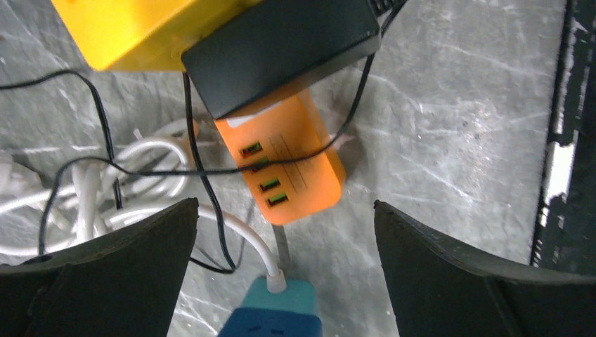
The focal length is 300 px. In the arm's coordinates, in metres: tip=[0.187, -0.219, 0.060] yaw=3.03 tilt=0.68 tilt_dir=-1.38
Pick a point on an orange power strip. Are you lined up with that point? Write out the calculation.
Orange power strip: at (310, 182)
Going straight down, the gripper lands at: (294, 193)
Offset right in the image ≈ 0.008 m
Offset up in the image ≈ 0.007 m
Image right, in the arm's axes = (cos(yaw), sin(yaw)) = (cos(3.03), sin(3.03)) = (-0.994, 0.111)
Image up, in the arm's axes = (-sin(yaw), cos(yaw)) = (-0.111, -0.994)
Move = offset right · image right + offset up · image up = 0.008 · (-0.994, 0.111) + 0.007 · (-0.111, -0.994) = (-0.009, -0.006) m
Target = tip + move = (0.187, -0.219) + (-0.009, -0.006) = (0.178, -0.225) m
Length of the move = √((-0.009)² + (-0.006)²) = 0.011 m
Lined up (within 0.02 m)? 0.011 < 0.02, so yes
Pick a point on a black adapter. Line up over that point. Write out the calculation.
Black adapter: at (282, 50)
Going straight down, the gripper lands at: (294, 193)
Offset right in the image ≈ 0.006 m, ignoring height (the point only appears left of the landing spot because of the viewpoint)
Offset up in the image ≈ 0.069 m
Image right, in the arm's axes = (cos(yaw), sin(yaw)) = (cos(3.03), sin(3.03)) = (-0.994, 0.111)
Image up, in the arm's axes = (-sin(yaw), cos(yaw)) = (-0.111, -0.994)
Move = offset right · image right + offset up · image up = 0.006 · (-0.994, 0.111) + 0.069 · (-0.111, -0.994) = (-0.014, -0.068) m
Target = tip + move = (0.187, -0.219) + (-0.014, -0.068) = (0.173, -0.287) m
Length of the move = √((-0.014)² + (-0.068)²) = 0.069 m
Lined up already (within 0.02 m)? 0.069 ≥ 0.02, so no
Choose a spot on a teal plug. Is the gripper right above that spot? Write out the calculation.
Teal plug: at (277, 312)
Going straight down, the gripper lands at: (294, 193)
Offset right in the image ≈ -0.011 m
Offset up in the image ≈ -0.080 m
Image right, in the arm's axes = (cos(yaw), sin(yaw)) = (cos(3.03), sin(3.03)) = (-0.994, 0.111)
Image up, in the arm's axes = (-sin(yaw), cos(yaw)) = (-0.111, -0.994)
Move = offset right · image right + offset up · image up = -0.011 · (-0.994, 0.111) + (-0.080) · (-0.111, -0.994) = (0.020, 0.078) m
Target = tip + move = (0.187, -0.219) + (0.020, 0.078) = (0.207, -0.141) m
Length of the move = √(0.020² + 0.078²) = 0.081 m
Lined up (within 0.02 m)? 0.081 ≥ 0.02, so no
